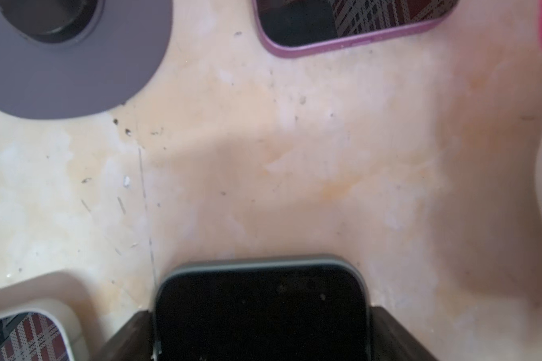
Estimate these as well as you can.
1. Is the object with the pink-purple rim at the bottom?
No, the object with the pink-purple rim is at the top.
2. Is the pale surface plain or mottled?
Mottled
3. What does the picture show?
Several rounded, glossy-faced devices and part of a grey round object lie on a pale, mottled surface.
4. How far are the tips of the gripper jaws from the black phone at pixel (261, 343)?
4 millimetres from the fingertips.
